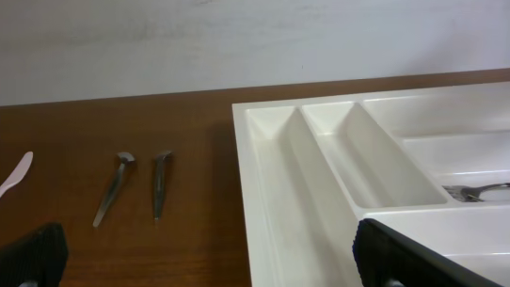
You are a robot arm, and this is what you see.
- Suppose I flip the picture like a mirror. Where does the silver metal fork near (463,193) land relative to the long shiny metal handle near (112,192): right or left?
= left
- Is the claim 'the long shiny metal handle near (112,192) is not on the right side of the photo' correct?
= yes
